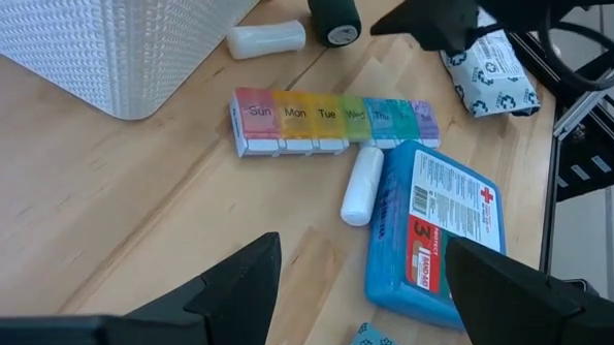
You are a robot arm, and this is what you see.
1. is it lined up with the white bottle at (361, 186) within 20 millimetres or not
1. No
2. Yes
1
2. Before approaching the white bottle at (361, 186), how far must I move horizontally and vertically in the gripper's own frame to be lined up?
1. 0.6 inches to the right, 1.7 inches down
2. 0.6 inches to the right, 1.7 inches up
1
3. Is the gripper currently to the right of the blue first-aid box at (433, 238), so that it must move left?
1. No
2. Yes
1
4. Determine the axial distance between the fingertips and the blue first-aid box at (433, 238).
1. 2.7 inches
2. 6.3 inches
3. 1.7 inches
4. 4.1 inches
2
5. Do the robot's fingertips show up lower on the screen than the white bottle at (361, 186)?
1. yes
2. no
1
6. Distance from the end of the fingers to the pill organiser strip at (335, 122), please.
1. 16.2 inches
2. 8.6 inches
2
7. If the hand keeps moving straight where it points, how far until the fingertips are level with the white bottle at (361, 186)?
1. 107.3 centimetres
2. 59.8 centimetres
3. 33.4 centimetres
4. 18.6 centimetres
4
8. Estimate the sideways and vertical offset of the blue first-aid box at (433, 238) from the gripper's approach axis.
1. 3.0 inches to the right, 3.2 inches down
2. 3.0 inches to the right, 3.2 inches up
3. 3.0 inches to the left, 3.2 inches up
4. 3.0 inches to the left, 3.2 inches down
1
